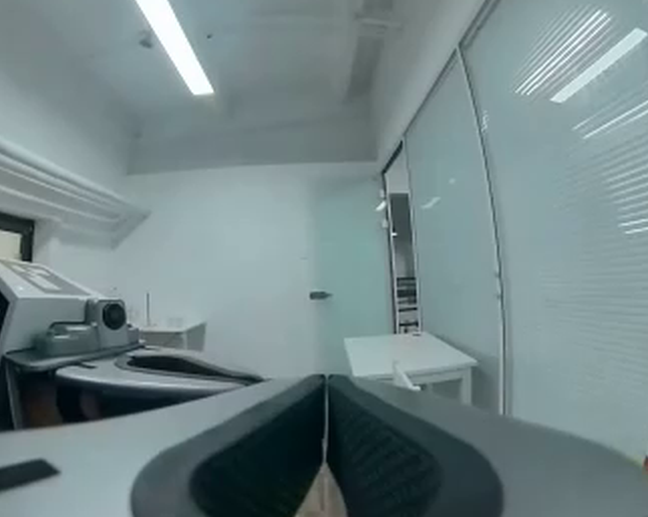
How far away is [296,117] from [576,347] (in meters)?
3.567

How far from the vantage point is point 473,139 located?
139.4 cm

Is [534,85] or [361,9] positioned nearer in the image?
[534,85]

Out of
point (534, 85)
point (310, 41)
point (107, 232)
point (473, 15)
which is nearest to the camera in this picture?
point (534, 85)

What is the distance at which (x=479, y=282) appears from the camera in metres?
1.458

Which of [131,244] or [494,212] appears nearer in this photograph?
[494,212]

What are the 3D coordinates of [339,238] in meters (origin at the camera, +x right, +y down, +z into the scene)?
(0.171, -0.225, 3.410)

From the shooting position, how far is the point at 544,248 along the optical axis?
100.1cm

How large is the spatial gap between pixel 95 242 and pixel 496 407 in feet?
12.646

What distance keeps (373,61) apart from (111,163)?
3248 millimetres

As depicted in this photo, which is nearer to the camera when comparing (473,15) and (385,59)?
(473,15)

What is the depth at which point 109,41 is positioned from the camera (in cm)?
205.3

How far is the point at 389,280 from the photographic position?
340.9 cm

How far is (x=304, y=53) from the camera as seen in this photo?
8.974 ft

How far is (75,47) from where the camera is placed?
77.80 inches

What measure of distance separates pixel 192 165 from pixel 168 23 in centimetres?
196.6

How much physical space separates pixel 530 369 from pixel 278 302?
2.579m

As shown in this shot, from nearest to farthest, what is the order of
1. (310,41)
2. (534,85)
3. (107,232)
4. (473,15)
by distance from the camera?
1. (534,85)
2. (473,15)
3. (310,41)
4. (107,232)

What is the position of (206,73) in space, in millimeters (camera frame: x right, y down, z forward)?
(-994, -1527, 2160)

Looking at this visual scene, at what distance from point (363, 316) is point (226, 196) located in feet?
6.822

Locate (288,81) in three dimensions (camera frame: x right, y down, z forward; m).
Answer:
(-0.417, -2.057, 3.166)

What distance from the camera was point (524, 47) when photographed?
0.904 meters

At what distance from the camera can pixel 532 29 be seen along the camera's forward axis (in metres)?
0.828
